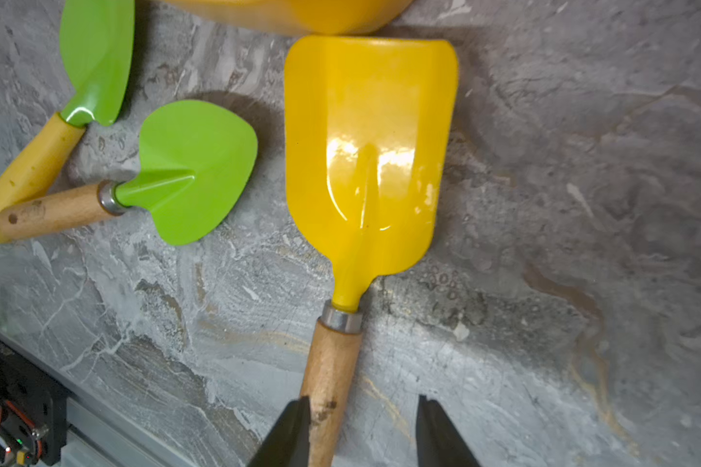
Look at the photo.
With a gradient filter shading the lower part of the frame, which of the yellow handle at (26, 180) or the shovel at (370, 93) receives heavier shading?

The yellow handle.

Reading across the image the way English is read, which one comes earlier, the yellow handle at (26, 180) or the shovel?

The yellow handle.

If an editor dragged the two together until they overlapped, respecting occlusion by depth, which of the shovel or the yellow handle at (26, 180) would get covered?

The yellow handle.

Which way must the camera pan, left or right, for the wooden handle at (65, 210) to arrive at the middle of the frame?

Left.

If the wooden handle at (65, 210) shifted slightly left in the frame, would the horizontal distance between the wooden handle at (65, 210) and the shovel shrink?

No.

Imagine arms parked at each side of the frame. Which arm, right or left, would need to stretch less to reach the yellow handle at (26, 180)?

Left.

